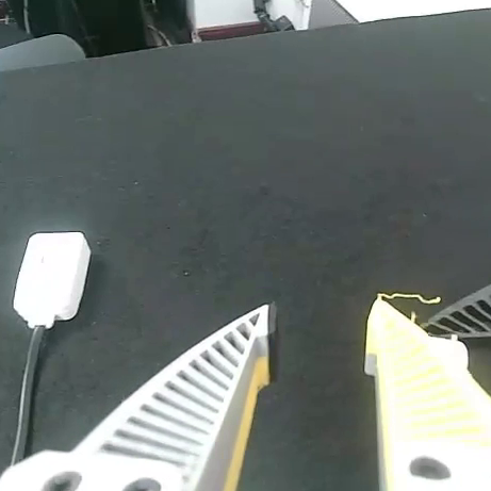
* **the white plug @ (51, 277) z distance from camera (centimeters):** 27
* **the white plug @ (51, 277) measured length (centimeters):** 5
